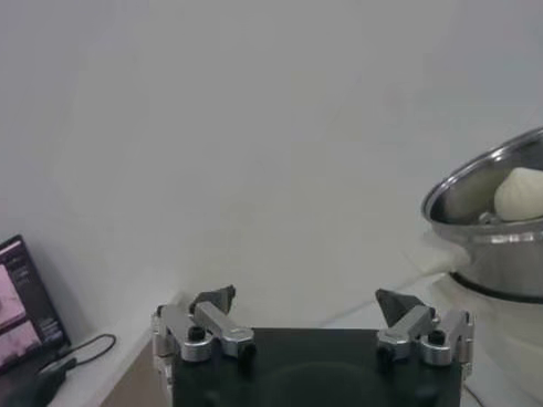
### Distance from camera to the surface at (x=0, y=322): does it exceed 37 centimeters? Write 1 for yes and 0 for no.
1

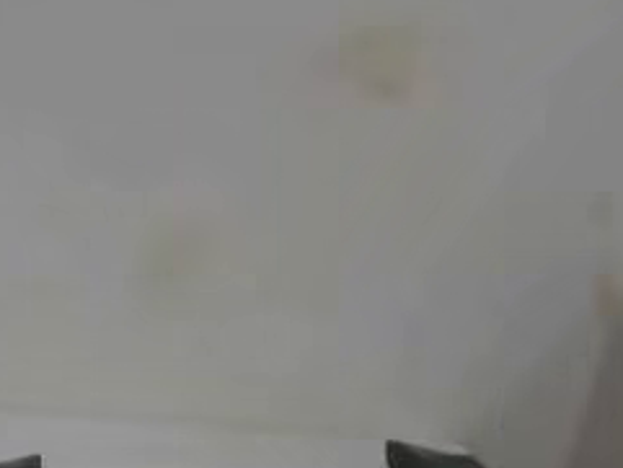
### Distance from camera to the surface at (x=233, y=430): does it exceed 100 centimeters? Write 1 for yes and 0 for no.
0

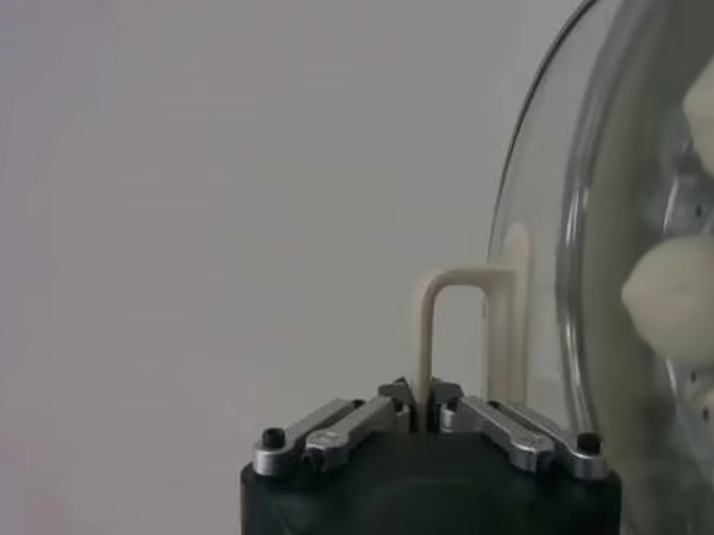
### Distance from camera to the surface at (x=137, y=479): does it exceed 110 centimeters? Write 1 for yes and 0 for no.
0

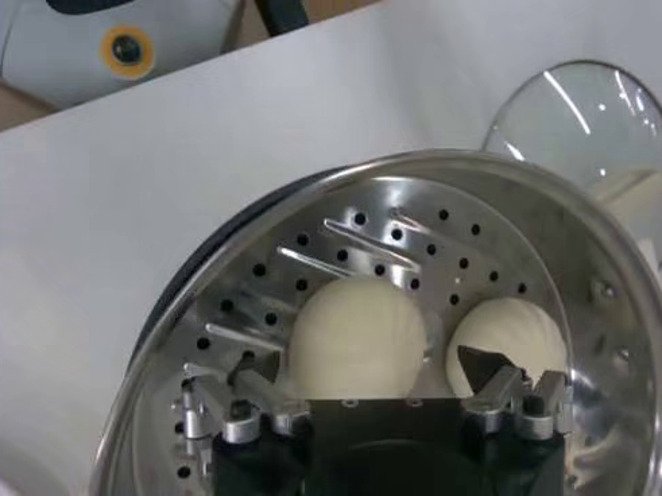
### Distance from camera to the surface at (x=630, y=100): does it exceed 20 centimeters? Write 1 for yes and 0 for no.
1

